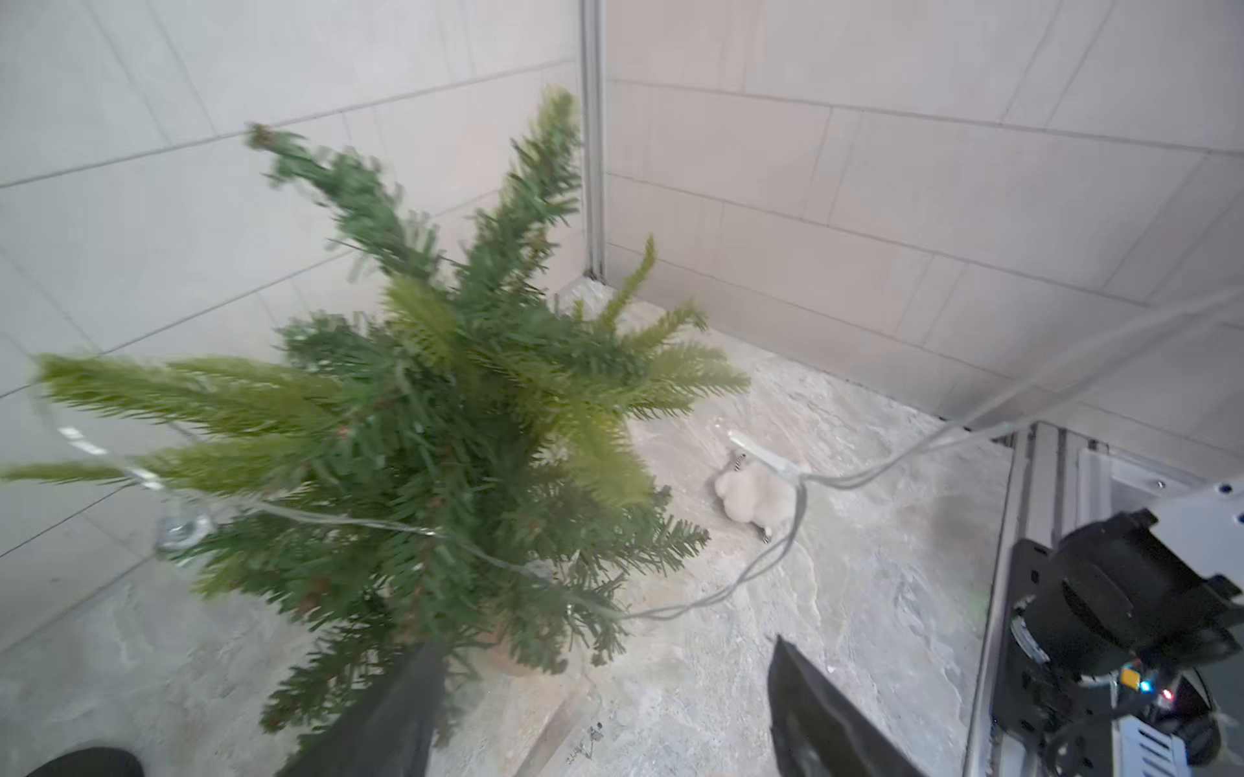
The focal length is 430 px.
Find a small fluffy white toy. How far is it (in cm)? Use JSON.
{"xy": [758, 497], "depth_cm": 48.2}
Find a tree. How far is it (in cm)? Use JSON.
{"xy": [442, 416], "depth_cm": 18.9}
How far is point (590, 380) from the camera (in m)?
0.162
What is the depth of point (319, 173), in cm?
13.8
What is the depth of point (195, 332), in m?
0.460
